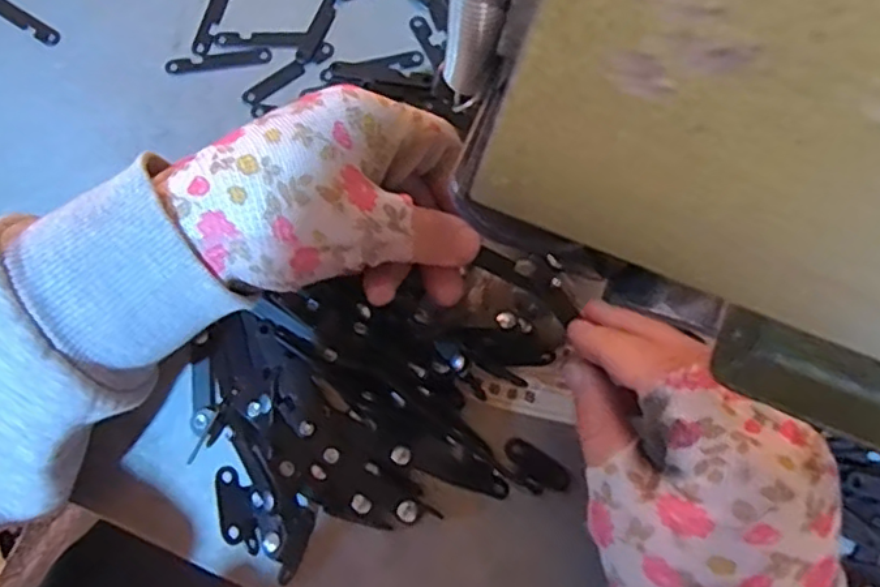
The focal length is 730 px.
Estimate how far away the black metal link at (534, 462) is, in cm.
31.0
